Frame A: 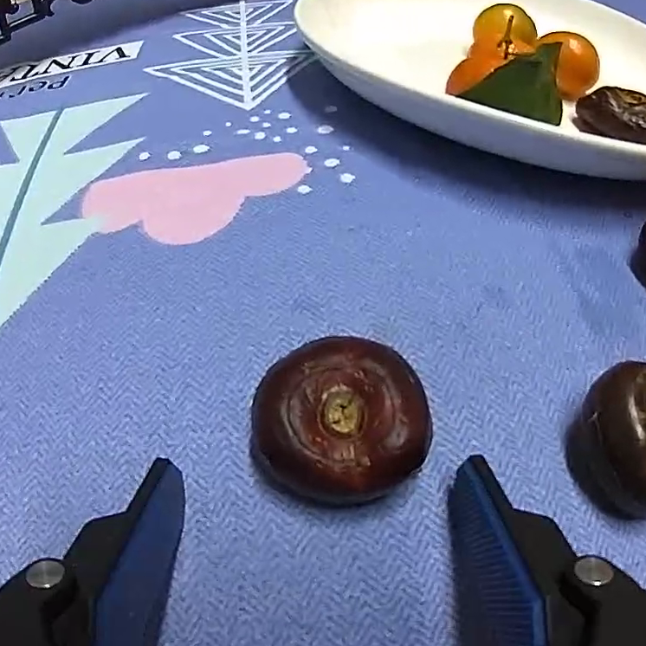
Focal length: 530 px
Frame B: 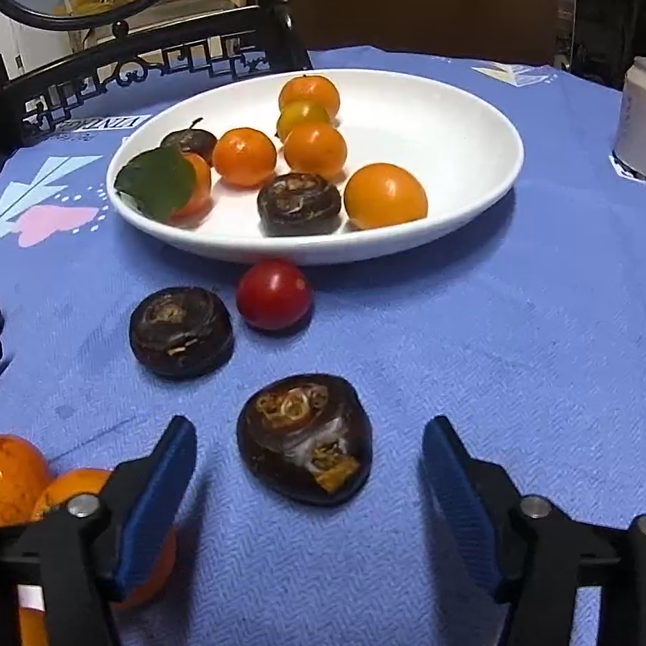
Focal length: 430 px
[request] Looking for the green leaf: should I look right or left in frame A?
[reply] Right.
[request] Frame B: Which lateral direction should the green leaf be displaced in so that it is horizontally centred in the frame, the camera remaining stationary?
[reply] Right.
